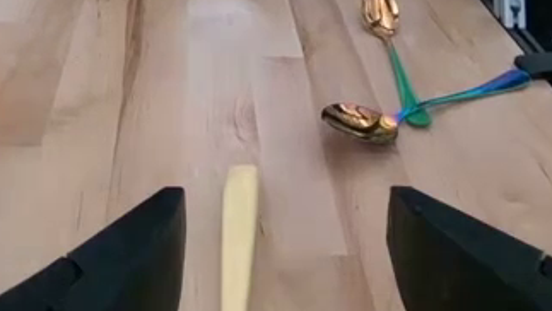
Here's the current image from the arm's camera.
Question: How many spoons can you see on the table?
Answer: There are two spoons on the table.

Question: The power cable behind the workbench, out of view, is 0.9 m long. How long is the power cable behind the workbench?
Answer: 0.9 m

Question: Point (472, 289) or point (67, 127): which one is farther away from the camera?
Answer: Point (67, 127).

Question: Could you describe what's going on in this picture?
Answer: A wooden surface is seen from between two dark gripper fingers. A pale yellow stick-like object lies between them, and shiny spoons with colourful handles rest farther back on the right. Some dark and silvery items are partly visible at the right edge.

Question: Tell me the distance from the camera to the spot seen at (234, 255). No need to be exact. Spell it out.
Answer: Two hundred ninety-one millimetres.

Question: What's the range from the camera to point (50, 88)? No need to be exact. Spell it out.
Answer: Three hundred seventy-five millimetres.

Question: Tell me how far into the scene point (299, 245) sits, measured from the camera. No need to be exact. Spell it out.
Answer: Three hundred three millimetres.

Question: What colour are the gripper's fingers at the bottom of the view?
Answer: Black

